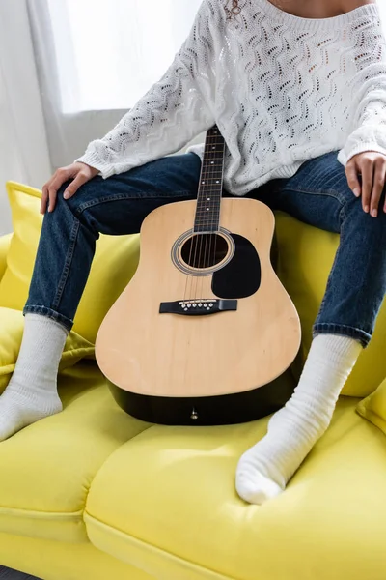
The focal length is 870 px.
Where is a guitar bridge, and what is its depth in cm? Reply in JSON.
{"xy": [198, 306], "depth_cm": 174.3}
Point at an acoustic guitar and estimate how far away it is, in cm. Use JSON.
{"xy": [203, 313], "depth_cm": 173.4}
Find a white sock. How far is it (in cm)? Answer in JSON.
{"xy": [297, 420], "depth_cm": 154.8}
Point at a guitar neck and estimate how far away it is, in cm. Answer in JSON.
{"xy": [210, 183], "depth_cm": 204.1}
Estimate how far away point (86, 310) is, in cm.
207.3
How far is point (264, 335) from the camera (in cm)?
167.1
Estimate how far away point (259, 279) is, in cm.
178.1
